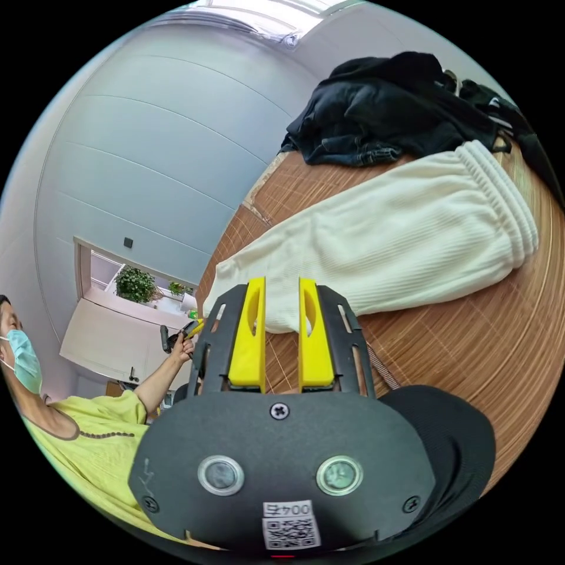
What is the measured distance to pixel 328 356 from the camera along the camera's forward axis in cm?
6.7

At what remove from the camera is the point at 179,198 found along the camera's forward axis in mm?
929

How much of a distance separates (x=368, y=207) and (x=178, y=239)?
1.286m

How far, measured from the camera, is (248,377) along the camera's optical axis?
0.196ft

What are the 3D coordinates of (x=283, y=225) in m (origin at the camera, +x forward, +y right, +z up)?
(0.388, 0.000, 0.152)

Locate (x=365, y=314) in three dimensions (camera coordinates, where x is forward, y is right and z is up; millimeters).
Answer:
(203, 110, -37)

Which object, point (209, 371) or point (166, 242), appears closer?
point (209, 371)

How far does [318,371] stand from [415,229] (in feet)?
0.649

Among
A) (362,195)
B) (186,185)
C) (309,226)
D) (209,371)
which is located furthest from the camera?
(186,185)

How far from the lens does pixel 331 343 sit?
0.072 m

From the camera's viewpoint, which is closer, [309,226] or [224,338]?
[224,338]

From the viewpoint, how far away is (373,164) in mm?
254

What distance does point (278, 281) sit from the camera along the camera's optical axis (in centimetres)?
33.8

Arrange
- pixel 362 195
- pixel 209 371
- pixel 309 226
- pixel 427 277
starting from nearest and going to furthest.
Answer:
pixel 209 371 → pixel 427 277 → pixel 362 195 → pixel 309 226

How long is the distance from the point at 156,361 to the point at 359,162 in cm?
207.5

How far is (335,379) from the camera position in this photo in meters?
0.061

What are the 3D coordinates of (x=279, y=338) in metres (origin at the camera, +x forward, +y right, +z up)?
(0.314, -0.008, -0.100)

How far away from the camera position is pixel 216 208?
1074 mm

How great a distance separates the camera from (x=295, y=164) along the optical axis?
0.515 m

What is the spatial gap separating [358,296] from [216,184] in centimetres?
121.9

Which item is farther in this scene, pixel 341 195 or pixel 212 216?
pixel 212 216

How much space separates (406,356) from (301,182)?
0.503 metres

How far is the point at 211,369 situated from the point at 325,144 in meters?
0.513
